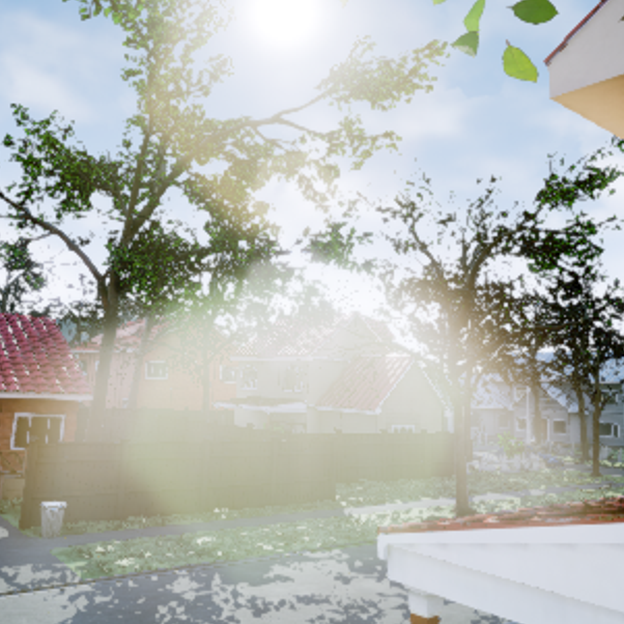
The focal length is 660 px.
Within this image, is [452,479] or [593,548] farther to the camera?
[452,479]

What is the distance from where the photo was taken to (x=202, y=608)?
14574 mm

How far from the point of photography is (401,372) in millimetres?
40948

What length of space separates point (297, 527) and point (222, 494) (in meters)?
3.38

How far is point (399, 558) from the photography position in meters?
4.66

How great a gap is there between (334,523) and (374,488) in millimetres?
8390

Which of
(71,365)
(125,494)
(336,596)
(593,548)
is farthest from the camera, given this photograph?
(71,365)

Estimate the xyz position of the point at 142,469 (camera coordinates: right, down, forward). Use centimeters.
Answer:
(-568, 508, 2245)

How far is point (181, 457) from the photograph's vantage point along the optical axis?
23.4 m

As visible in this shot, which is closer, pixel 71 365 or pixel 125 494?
pixel 125 494

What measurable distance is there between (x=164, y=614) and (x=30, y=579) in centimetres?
389

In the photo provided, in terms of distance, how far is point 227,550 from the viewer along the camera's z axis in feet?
63.8

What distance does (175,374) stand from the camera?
2152 inches

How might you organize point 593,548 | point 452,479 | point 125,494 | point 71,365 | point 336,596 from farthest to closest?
point 452,479, point 71,365, point 125,494, point 336,596, point 593,548

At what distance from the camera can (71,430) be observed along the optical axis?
2726cm

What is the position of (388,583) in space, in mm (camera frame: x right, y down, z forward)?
(1844, 6583, 17229)

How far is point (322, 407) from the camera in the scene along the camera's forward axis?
4254 cm

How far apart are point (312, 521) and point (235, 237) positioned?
13726 millimetres

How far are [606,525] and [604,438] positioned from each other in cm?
6841

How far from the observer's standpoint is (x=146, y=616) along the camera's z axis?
45.6ft

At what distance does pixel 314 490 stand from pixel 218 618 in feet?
43.9

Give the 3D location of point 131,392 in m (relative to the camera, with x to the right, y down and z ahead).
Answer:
(-13.48, 5.74, 49.68)

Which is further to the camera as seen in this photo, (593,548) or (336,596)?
(336,596)
